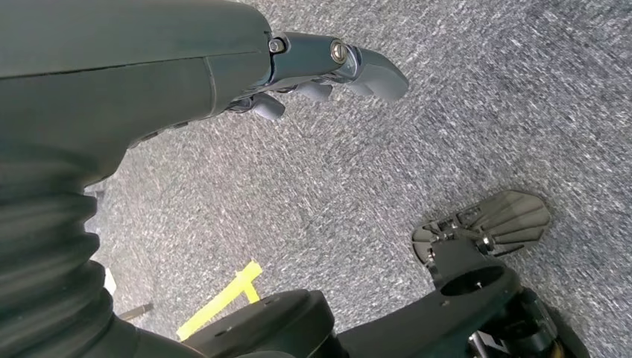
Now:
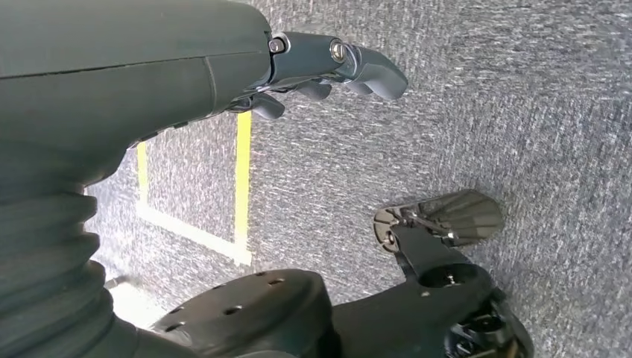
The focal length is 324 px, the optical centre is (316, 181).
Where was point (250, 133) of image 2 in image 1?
hidden
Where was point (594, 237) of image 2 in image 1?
out of view
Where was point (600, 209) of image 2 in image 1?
out of view
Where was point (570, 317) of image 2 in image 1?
out of view
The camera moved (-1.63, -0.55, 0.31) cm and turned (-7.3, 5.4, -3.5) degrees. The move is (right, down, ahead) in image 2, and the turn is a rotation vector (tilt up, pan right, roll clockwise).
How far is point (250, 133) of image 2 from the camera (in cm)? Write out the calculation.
Match in image 1: hidden, so can't triangulate
Estimated depth ≈ 84.7 cm
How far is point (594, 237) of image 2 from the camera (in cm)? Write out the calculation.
Match in image 1: out of view, so can't triangulate
Estimated depth ≈ 53.6 cm
